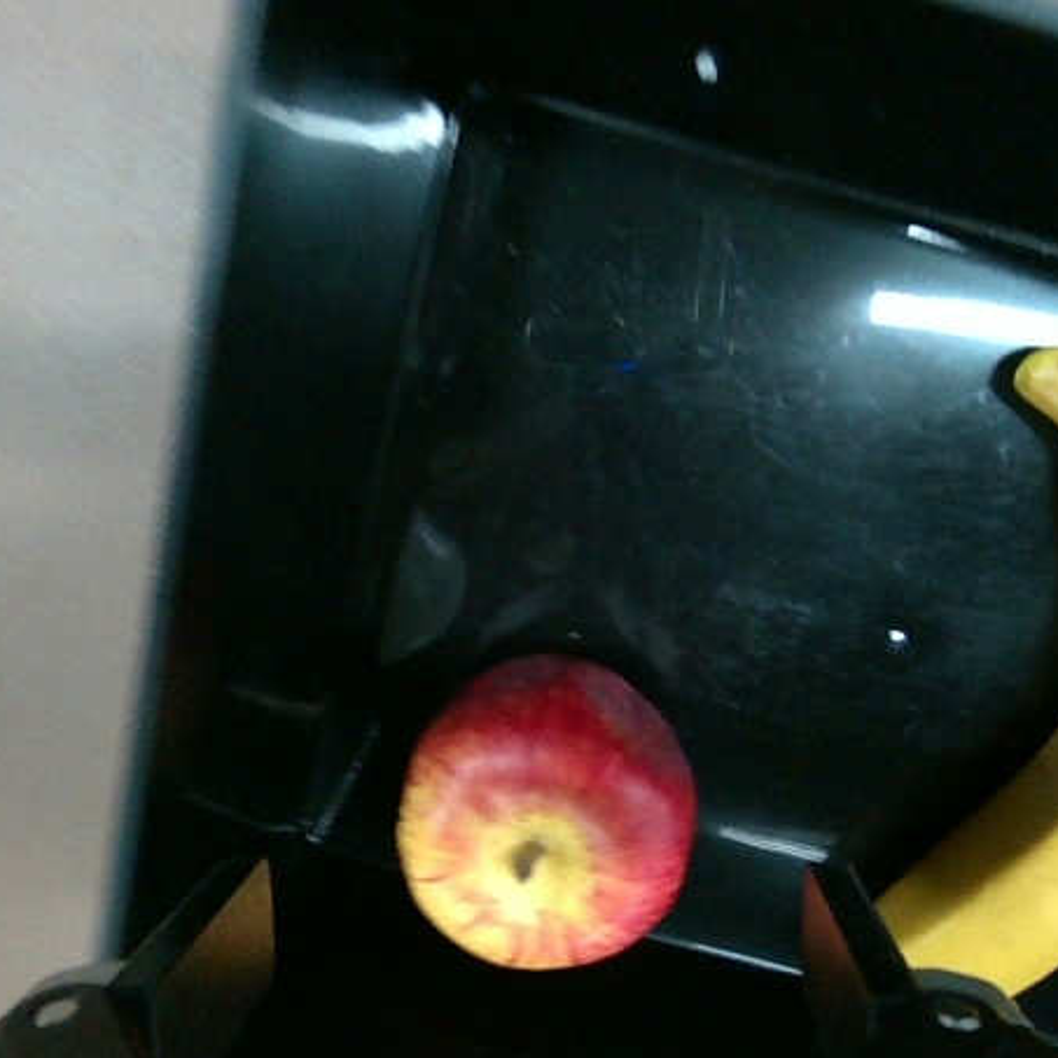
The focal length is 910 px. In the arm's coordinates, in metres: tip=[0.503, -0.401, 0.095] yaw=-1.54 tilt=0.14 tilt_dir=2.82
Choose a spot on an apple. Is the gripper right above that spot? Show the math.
Apple: pixel (547, 804)
Spot straight below the gripper: (553, 821)
Error right in the picture ≈ -0.001 m
Error up in the picture ≈ 0.004 m
Picture right, in the arm's axes = (cos(yaw), sin(yaw)) = (cos(-1.54), sin(-1.54)) = (0.031, -1.000)
Picture up, in the arm's axes = (-sin(yaw), cos(yaw)) = (1.000, 0.031)
Move = error right × picture right + error up × picture up = -0.001 × (0.031, -1.000) + 0.004 × (1.000, 0.031) = (0.004, 0.001) m
Goal = tip + move = (0.503, -0.401) + (0.004, 0.001) = (0.507, -0.400) m
Length of the move = √(0.004² + 0.001²) = 0.004 m
Lined up (within 0.02 m)? 0.004 < 0.02, so yes
